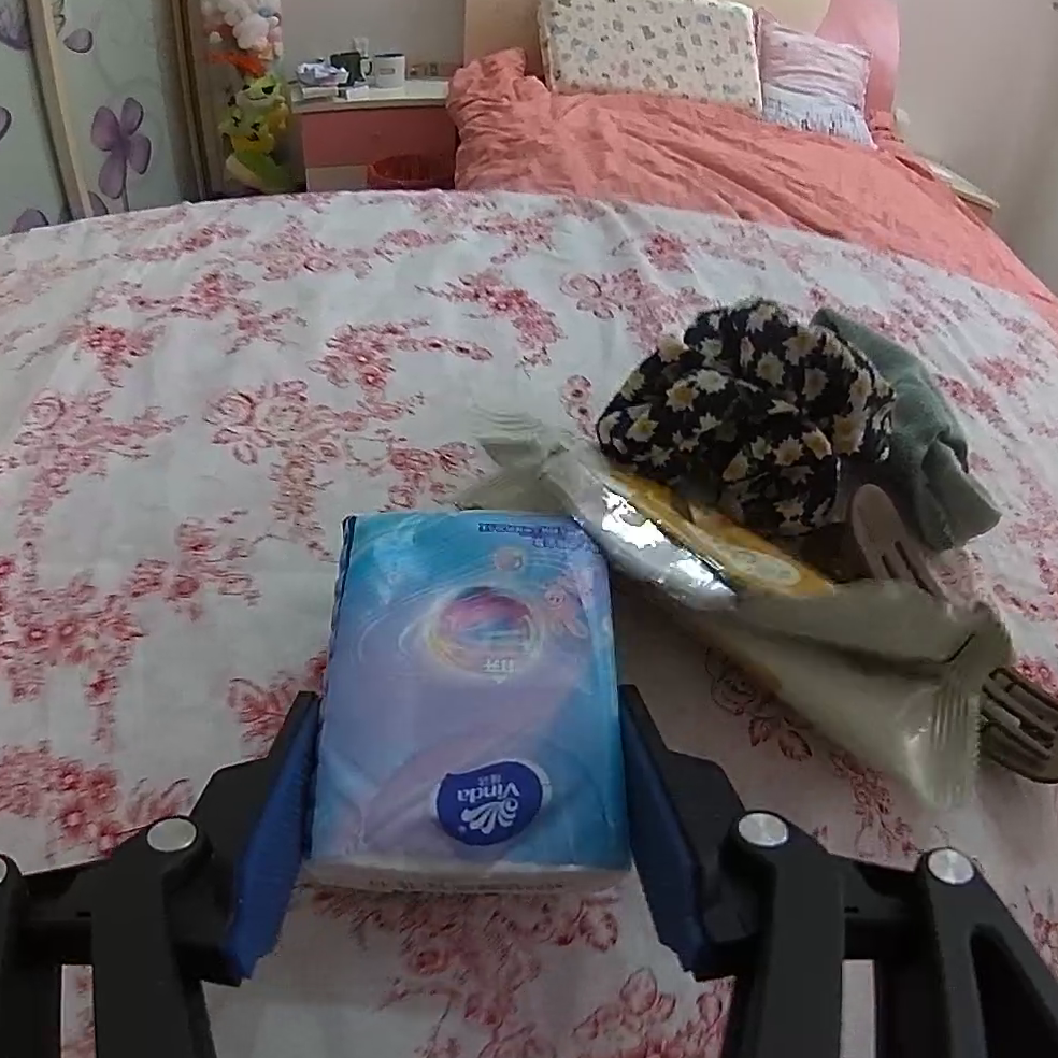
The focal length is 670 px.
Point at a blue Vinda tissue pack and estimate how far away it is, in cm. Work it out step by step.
Location: (469, 743)
Endpoints: (324, 701), (615, 701)
Span in the image = 615 - 324 = 291 px
Actual span ~ 5.0 cm
Distance from the camera = focal length * actual span / span in the image = 670 * 5.0 / 291 = 11.5 cm
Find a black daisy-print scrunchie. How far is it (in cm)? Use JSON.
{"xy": [755, 403], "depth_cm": 15.7}
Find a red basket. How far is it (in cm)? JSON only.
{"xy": [403, 171], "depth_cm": 163.3}
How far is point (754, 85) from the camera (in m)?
1.514
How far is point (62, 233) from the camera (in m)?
0.319
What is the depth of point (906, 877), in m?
0.066
